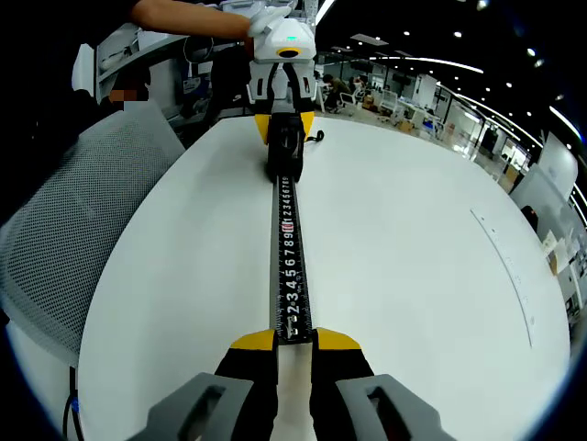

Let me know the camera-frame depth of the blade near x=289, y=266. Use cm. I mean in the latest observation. Roughly 15.4cm
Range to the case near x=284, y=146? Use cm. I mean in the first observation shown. Roughly 22.5cm
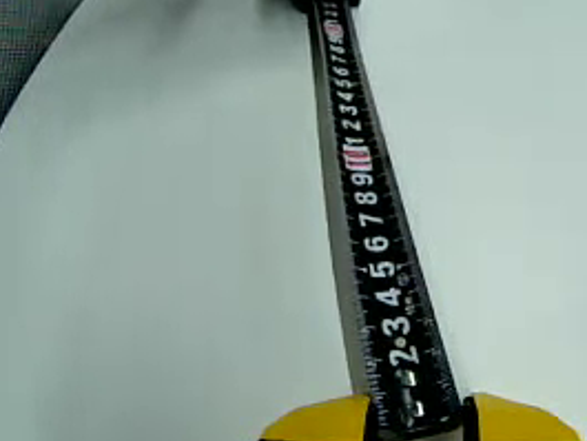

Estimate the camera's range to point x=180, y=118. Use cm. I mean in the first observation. Roughly 95.8cm
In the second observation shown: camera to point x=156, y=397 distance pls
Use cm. Roughly 14.7cm
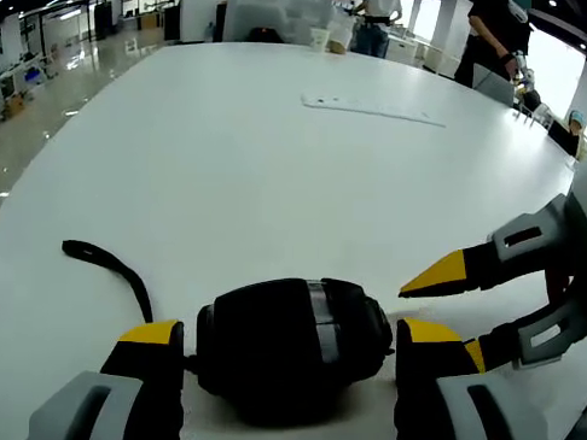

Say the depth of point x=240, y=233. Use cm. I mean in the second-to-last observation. Roughly 18.0cm
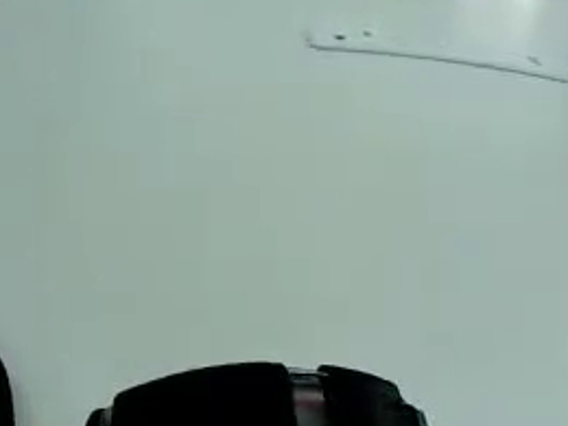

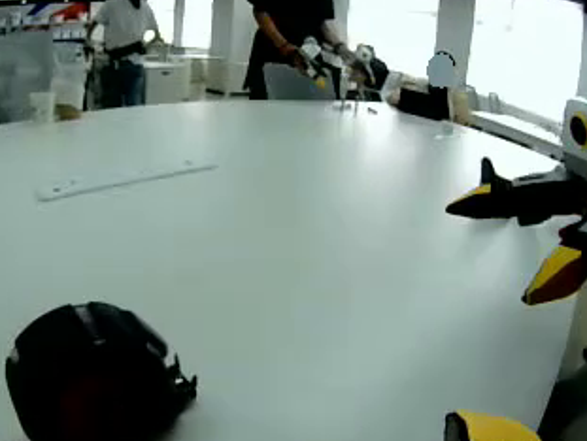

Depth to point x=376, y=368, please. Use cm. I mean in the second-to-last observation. Roughly 18.5cm
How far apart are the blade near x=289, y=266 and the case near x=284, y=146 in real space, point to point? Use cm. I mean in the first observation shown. Roughly 15.3cm
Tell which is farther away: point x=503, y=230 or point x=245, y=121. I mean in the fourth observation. Point x=245, y=121
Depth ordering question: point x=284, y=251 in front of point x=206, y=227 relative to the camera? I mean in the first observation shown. Yes
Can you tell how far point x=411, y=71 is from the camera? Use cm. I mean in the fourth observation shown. Roughly 40.8cm
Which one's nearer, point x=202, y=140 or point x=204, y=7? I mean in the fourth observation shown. Point x=202, y=140
